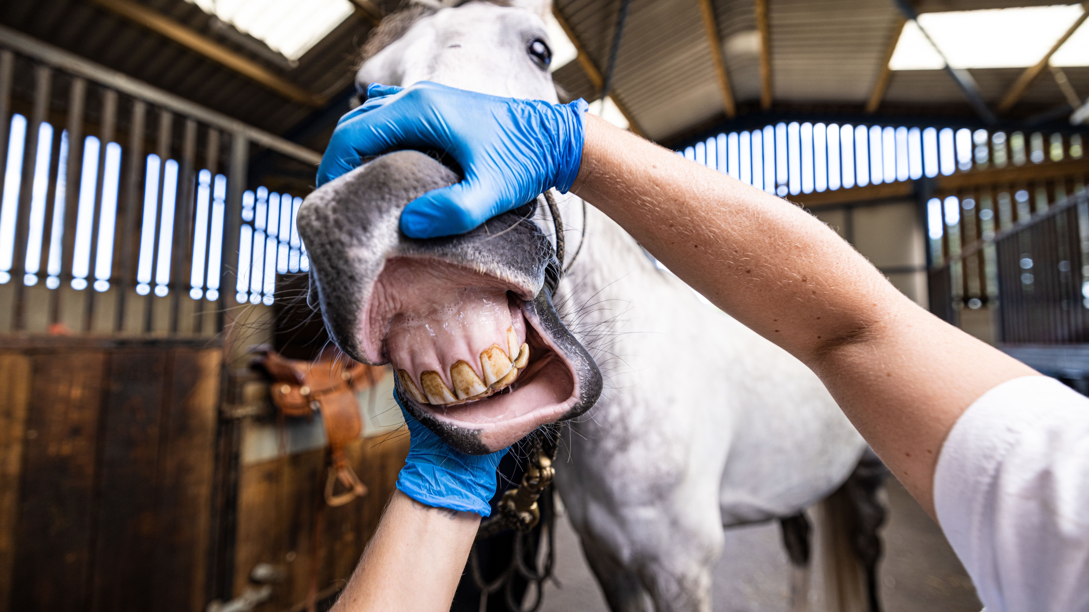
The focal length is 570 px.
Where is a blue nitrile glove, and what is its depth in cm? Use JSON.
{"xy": [473, 139], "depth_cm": 40.6}
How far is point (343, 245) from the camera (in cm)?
33.7
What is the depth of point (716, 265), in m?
0.40
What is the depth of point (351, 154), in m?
0.40
